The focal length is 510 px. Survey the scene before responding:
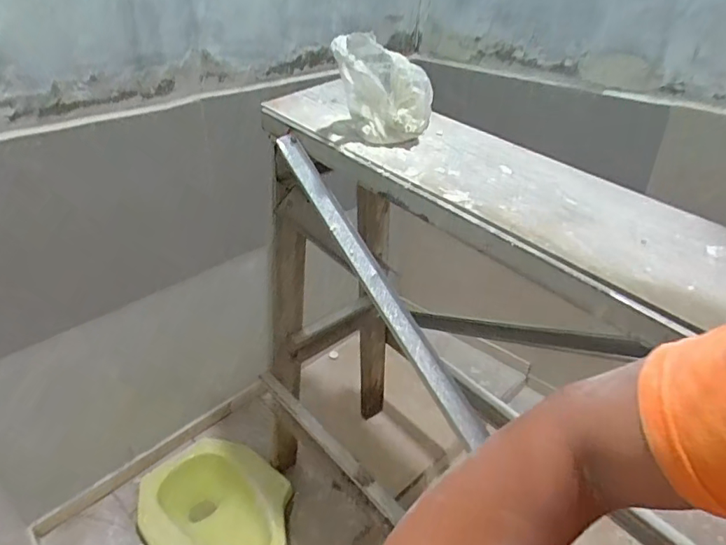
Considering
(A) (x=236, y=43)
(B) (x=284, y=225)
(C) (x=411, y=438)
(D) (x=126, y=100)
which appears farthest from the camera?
(C) (x=411, y=438)

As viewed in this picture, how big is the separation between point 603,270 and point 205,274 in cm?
119.3

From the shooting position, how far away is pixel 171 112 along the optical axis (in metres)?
1.240

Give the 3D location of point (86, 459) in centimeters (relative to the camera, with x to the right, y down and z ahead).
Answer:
(-75.9, 51.4, 141.0)

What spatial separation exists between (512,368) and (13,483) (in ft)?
5.168

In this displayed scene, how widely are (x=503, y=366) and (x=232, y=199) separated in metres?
1.178

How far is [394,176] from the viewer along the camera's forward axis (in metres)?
0.730

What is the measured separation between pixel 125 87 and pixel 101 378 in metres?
0.786

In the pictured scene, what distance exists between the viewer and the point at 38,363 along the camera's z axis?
130.4 centimetres

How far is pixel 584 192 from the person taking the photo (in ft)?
2.282

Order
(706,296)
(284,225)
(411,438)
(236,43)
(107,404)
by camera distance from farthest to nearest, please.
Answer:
1. (411,438)
2. (107,404)
3. (236,43)
4. (284,225)
5. (706,296)

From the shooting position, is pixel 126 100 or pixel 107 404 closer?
pixel 126 100

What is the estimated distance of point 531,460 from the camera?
13.02 inches

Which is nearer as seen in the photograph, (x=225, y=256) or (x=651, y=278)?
(x=651, y=278)

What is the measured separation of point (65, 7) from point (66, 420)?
1002 millimetres

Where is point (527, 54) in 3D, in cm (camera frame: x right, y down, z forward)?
(57.4, -75.9, 179.3)

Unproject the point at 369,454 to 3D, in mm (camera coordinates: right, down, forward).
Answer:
(20, 579, 1638)

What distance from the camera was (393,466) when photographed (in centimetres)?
163.0

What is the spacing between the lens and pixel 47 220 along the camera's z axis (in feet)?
4.003

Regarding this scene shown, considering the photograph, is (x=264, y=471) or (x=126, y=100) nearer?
(x=126, y=100)

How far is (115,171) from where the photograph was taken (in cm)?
129.6

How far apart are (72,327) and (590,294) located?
1287mm

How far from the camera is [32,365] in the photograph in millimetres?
1296
